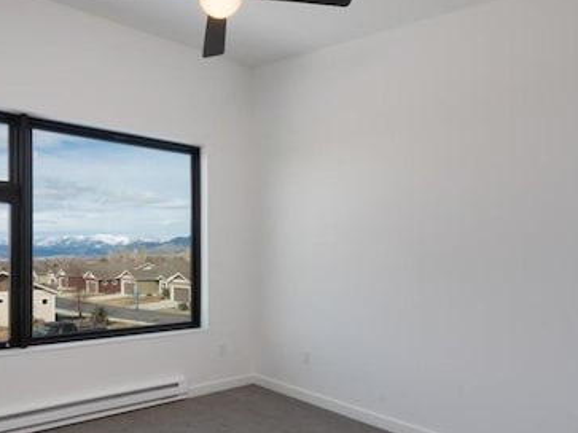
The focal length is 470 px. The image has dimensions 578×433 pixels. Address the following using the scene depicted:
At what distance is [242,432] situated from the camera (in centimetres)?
335

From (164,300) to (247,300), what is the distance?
0.85 m

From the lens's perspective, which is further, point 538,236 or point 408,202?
point 408,202

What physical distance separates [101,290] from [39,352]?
763 mm

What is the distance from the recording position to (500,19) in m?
3.41

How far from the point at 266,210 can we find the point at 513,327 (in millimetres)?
2311

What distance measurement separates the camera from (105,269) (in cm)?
380

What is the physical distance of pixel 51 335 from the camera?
332 centimetres

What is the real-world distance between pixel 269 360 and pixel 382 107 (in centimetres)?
249

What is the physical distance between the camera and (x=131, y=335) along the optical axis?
376 centimetres

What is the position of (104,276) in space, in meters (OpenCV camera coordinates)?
(-1.58, 0.51, 3.78)

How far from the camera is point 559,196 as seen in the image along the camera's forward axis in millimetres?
3126

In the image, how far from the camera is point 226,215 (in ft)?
14.9

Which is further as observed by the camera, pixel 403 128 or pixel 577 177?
pixel 403 128

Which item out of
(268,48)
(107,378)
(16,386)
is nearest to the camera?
(16,386)

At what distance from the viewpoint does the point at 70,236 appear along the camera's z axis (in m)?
3.54

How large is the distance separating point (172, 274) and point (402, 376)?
7.01 ft

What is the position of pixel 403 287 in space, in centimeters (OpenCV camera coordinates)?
(83, 55, 370)

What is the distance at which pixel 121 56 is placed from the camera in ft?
12.4

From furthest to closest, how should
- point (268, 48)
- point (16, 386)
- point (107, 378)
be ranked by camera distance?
point (268, 48), point (107, 378), point (16, 386)

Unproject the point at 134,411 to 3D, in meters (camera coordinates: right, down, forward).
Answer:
(-1.26, 1.59, 3.56)

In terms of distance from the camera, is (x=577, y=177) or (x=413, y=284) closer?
(x=577, y=177)

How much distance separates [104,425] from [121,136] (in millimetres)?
2351
